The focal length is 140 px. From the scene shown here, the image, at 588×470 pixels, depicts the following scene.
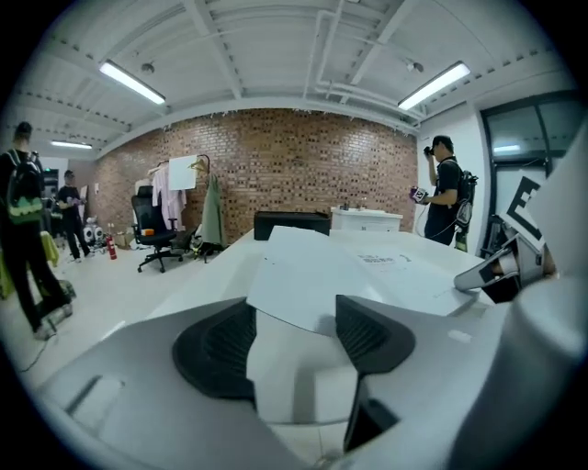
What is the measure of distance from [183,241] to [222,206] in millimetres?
848

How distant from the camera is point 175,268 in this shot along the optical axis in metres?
1.505

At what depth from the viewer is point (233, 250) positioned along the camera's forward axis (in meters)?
0.325

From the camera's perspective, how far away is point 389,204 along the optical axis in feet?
7.330

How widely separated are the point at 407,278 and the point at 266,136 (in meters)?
2.445

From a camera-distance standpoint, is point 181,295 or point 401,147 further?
point 401,147

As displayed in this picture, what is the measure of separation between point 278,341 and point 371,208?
257.3cm

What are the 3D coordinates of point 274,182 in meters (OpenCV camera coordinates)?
(-0.338, -0.778, 2.097)

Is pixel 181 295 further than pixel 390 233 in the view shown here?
No

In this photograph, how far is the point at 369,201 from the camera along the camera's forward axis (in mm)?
2213

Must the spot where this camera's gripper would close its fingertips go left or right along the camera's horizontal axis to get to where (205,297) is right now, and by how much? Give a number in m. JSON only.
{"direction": "left", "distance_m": 0.128}

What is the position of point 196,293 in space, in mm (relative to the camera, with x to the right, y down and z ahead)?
(-140, 87, 161)

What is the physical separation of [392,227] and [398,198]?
82.0cm

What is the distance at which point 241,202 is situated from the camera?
214.8cm

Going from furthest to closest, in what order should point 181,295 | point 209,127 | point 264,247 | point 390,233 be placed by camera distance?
point 209,127 > point 390,233 > point 264,247 > point 181,295

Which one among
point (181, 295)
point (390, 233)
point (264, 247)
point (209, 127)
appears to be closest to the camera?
point (181, 295)

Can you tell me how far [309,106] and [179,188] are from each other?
2.381 metres

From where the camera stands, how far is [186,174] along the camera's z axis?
160.0 cm

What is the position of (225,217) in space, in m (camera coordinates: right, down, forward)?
(-1.188, -0.245, 2.193)

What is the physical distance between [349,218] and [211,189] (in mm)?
1906

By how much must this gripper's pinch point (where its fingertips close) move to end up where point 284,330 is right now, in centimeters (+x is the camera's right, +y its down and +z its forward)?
(-1.9, 4.6, 1.1)

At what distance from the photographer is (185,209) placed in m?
2.104

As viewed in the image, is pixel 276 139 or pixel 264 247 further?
pixel 276 139

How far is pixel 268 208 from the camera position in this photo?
218.9 centimetres

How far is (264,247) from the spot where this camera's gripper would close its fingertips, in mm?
268

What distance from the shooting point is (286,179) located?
82.50 inches

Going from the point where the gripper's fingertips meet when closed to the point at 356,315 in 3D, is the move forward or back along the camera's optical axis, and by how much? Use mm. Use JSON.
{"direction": "back", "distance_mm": 47}
